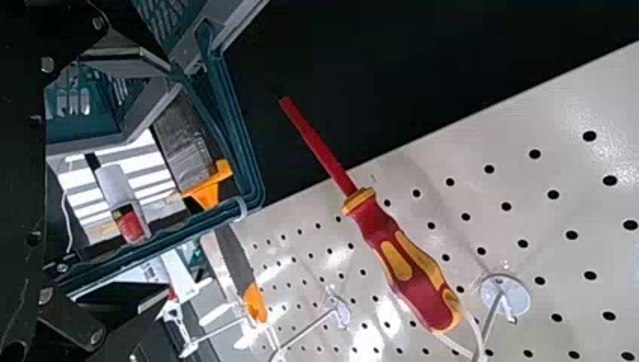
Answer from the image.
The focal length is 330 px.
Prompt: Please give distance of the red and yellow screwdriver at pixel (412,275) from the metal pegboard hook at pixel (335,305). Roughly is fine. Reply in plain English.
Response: approx 19cm

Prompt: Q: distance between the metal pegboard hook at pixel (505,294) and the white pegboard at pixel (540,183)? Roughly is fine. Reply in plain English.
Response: My estimate is 9cm.

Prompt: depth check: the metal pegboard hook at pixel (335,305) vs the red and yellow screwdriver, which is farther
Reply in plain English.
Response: That would be the metal pegboard hook.

